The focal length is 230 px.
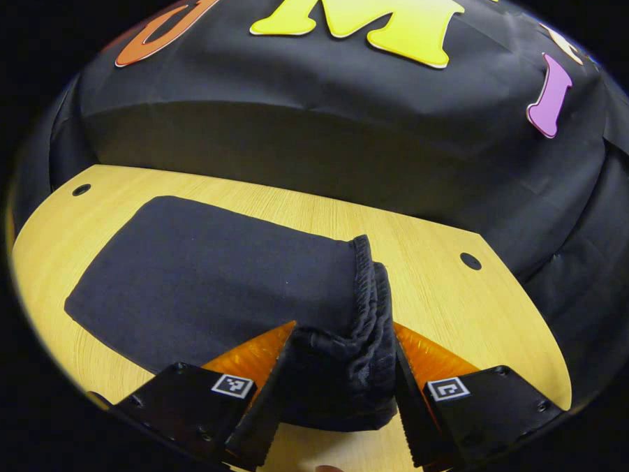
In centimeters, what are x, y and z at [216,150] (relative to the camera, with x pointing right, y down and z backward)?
(-18.4, -17.3, -34.9)

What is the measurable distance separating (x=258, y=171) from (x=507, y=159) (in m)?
0.52

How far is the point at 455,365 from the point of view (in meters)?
0.08

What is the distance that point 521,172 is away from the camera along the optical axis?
0.33 meters

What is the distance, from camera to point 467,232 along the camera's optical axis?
0.46 metres

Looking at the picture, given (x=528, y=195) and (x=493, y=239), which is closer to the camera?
(x=528, y=195)

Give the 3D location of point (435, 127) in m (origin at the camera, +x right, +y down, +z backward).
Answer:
(0.194, -0.210, -0.287)

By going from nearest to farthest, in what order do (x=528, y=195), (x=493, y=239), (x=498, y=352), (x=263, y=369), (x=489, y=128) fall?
(x=263, y=369)
(x=498, y=352)
(x=489, y=128)
(x=528, y=195)
(x=493, y=239)

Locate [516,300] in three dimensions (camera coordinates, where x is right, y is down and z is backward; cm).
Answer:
(40.6, 15.6, -29.4)

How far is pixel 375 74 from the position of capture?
23.6cm

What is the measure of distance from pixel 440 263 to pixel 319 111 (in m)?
0.36

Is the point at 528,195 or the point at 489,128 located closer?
the point at 489,128

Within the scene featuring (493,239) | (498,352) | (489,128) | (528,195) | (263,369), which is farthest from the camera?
(493,239)

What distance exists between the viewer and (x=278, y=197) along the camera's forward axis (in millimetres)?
408

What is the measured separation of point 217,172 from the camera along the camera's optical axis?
390 millimetres

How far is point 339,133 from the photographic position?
314 mm

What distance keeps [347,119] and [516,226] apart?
0.59 metres

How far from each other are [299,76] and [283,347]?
36.7 centimetres

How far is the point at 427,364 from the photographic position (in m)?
0.09

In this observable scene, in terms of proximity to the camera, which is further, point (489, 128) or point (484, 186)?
point (484, 186)

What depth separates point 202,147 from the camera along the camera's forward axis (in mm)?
342

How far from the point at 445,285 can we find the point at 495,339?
141 millimetres

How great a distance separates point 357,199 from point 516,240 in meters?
0.57
